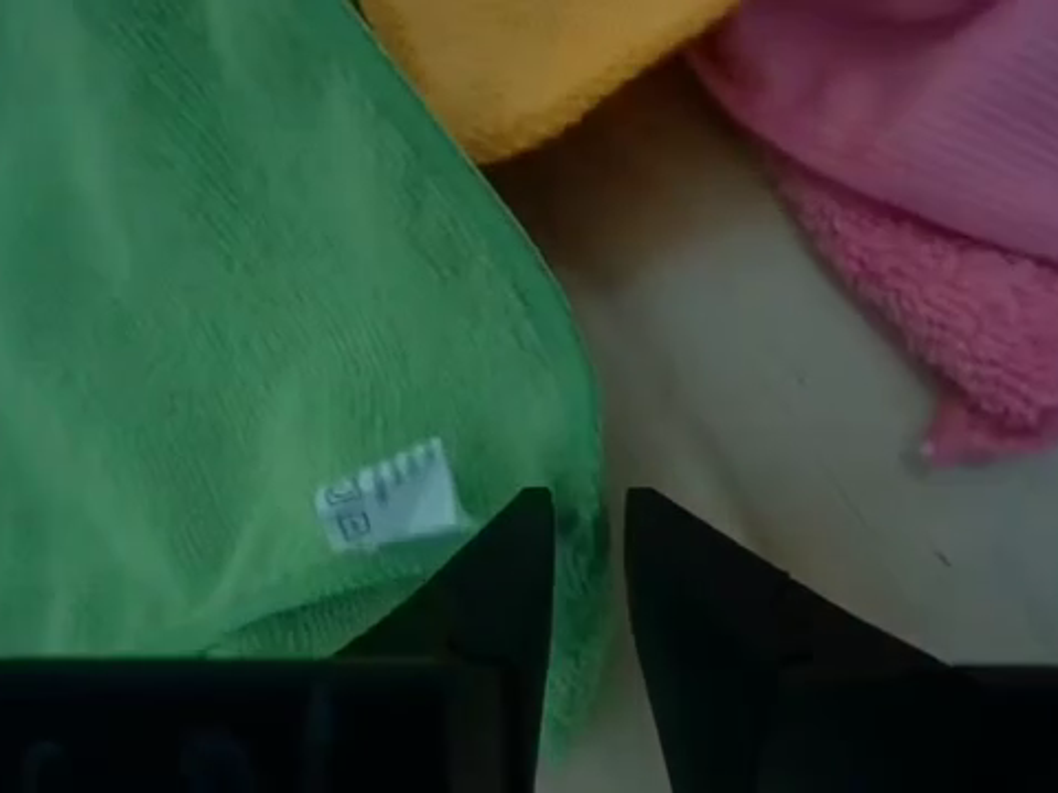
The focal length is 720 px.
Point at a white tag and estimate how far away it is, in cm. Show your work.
Location: (384, 496)
Edges: (375, 465), (403, 542)
Size in the image = sqrt((403 - 375)**2 + (542 - 465)**2) = 82 px
Real size ~ 1.4 cm
Distance from the camera = focal length * real size / size in the image = 720 * 1.4 / 82 = 12.3 cm
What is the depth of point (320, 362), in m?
0.13
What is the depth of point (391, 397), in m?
0.12
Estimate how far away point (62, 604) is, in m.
0.15
